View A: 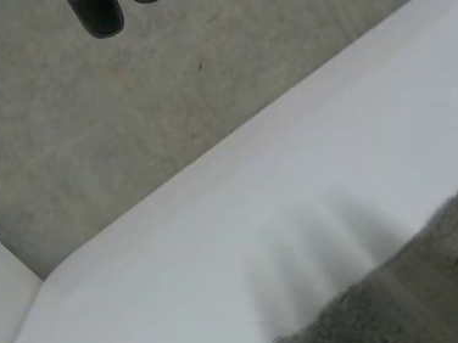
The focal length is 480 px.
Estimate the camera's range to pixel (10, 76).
640 millimeters

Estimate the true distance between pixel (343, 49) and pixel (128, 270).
421 millimeters

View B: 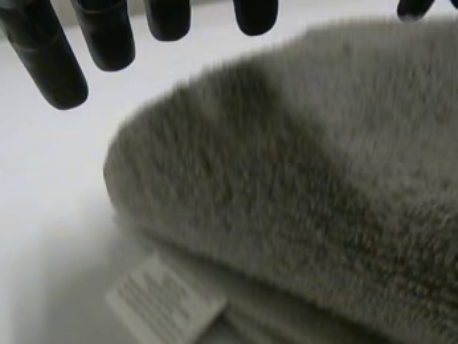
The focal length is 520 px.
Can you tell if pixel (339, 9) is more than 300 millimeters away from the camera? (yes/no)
yes

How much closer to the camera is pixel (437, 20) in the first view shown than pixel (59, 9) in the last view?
170 millimeters

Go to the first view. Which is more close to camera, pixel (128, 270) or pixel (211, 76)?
pixel (128, 270)

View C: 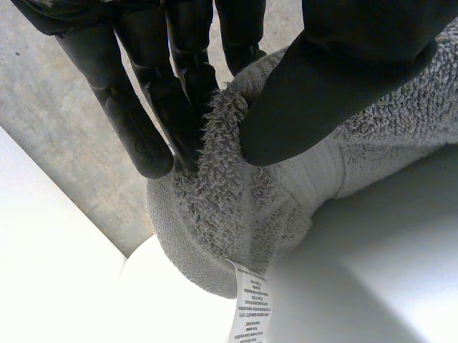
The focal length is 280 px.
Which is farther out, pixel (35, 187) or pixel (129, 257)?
pixel (129, 257)

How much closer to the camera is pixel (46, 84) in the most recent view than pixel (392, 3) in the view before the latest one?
151 millimeters

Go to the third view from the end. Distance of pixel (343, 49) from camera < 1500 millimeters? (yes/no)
yes

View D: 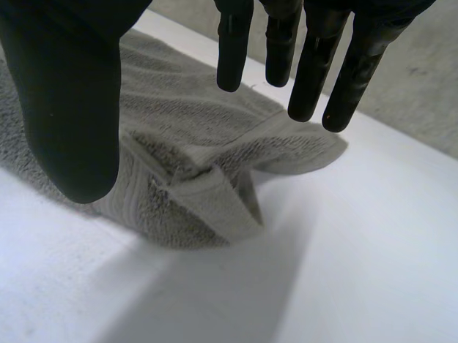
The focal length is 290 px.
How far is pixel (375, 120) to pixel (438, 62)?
139 millimeters

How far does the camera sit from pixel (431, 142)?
554 millimeters

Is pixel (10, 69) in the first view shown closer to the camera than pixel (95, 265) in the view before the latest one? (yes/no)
no

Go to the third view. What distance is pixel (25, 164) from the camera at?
569 millimeters

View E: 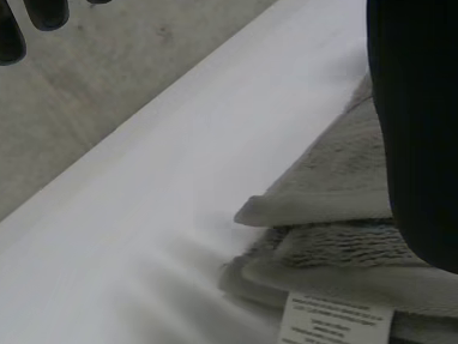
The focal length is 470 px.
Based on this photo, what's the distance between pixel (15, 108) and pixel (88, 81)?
114 millimeters

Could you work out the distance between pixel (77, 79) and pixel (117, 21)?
113 millimeters

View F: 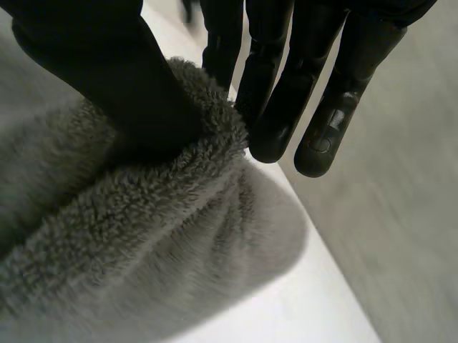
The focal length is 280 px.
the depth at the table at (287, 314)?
354 millimeters

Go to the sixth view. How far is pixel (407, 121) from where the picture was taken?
624 millimeters

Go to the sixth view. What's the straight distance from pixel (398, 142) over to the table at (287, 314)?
477 millimeters

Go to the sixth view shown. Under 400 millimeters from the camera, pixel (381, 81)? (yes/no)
no

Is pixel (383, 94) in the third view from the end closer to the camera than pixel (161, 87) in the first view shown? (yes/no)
yes

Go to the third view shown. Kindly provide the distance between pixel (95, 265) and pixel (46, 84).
383 millimeters

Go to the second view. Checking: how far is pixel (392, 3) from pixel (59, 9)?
439 millimeters

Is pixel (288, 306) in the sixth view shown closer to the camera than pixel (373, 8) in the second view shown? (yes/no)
yes

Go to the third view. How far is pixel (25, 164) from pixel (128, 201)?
216 millimeters

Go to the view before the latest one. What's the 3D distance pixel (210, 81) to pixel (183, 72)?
149 millimeters

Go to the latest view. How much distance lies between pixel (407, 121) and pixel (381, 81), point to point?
117 millimeters

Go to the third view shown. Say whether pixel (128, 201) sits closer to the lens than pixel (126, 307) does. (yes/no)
no

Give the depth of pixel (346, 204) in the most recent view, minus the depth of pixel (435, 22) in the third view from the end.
185 millimeters

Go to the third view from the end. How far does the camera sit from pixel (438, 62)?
500 millimeters

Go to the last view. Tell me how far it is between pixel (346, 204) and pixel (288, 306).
372 millimeters

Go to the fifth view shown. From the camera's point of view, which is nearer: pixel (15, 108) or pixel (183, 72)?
pixel (15, 108)

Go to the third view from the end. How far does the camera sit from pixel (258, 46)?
623 millimeters

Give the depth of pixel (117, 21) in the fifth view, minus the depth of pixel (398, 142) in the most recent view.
94 millimeters

